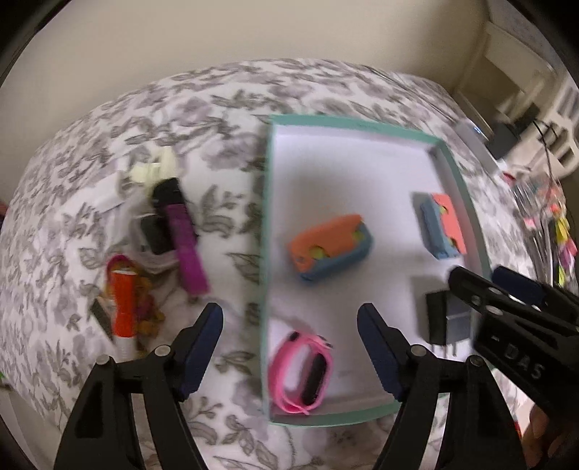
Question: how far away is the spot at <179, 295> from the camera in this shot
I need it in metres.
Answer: The spot at <179, 295> sits about 0.180 m away.

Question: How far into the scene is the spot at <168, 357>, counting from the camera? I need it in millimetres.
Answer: It's roughly 67 mm from the lens.

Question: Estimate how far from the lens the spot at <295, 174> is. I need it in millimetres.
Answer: That's 222 mm.

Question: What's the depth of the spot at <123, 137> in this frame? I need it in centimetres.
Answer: 25.6 cm or so.

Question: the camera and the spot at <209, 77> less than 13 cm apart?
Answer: No.

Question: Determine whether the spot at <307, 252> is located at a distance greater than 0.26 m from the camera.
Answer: No.

